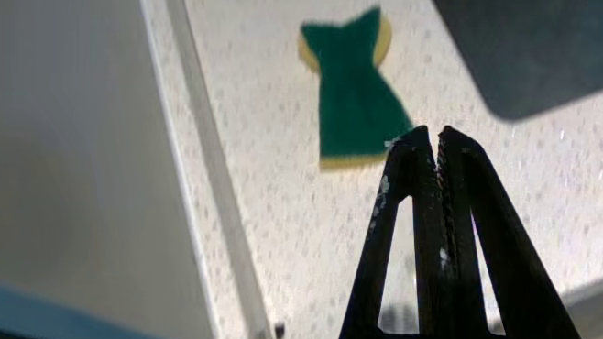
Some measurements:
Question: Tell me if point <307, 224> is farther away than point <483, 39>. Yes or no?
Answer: No

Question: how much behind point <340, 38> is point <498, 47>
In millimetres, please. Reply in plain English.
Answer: Compared with point <340, 38>, point <498, 47> is farther from the lens by 236 mm.

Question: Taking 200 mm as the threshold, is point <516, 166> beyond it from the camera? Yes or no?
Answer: Yes

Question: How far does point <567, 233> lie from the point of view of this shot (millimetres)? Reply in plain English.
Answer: Point <567, 233> is at a depth of 297 mm.

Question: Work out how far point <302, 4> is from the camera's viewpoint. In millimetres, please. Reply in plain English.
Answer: As far as I can tell, point <302, 4> is 405 mm from the camera.

